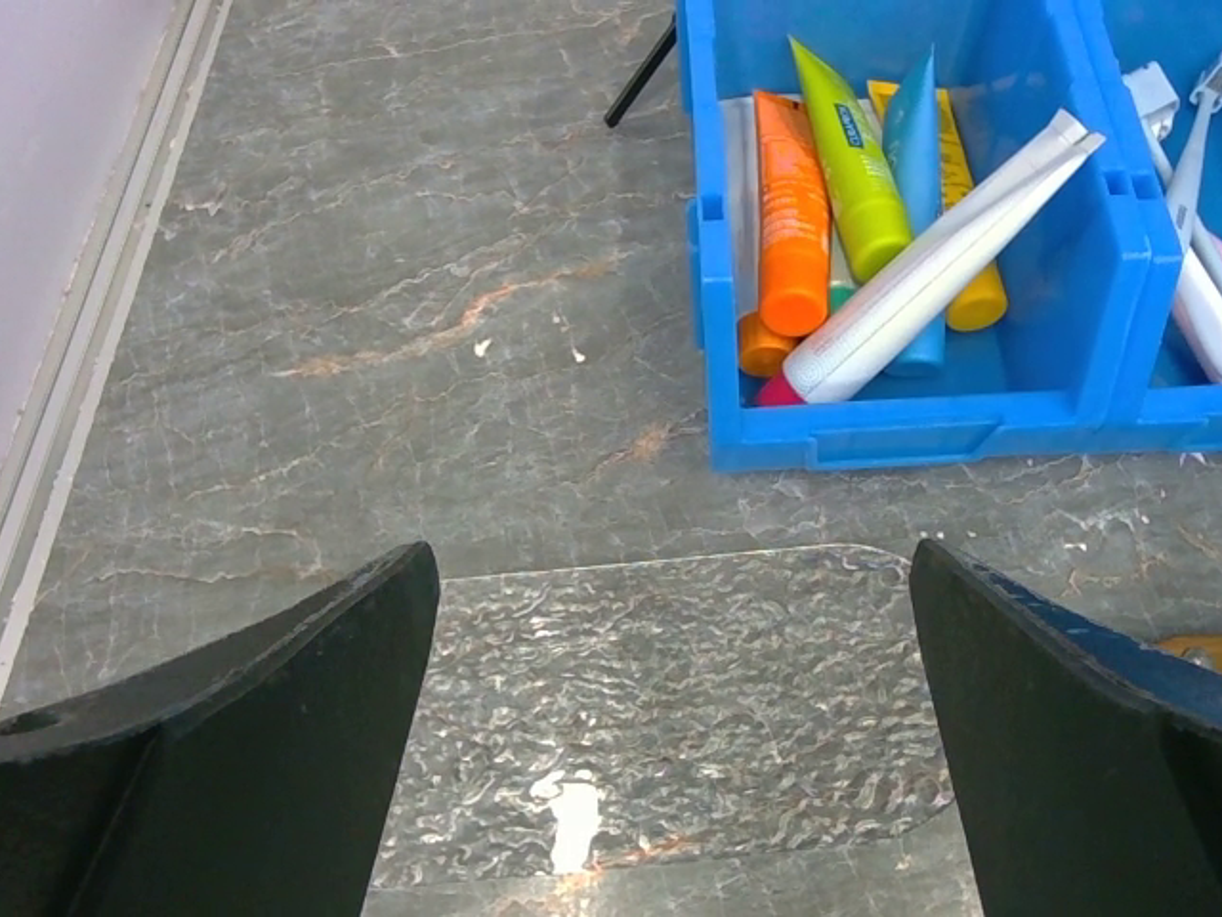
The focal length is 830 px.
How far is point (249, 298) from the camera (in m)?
0.414
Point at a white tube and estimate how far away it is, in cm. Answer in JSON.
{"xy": [915, 287], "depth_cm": 31.3}
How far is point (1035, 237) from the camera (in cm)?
33.8
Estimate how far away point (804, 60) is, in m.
0.399
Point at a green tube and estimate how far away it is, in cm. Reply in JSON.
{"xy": [869, 211], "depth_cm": 34.5}
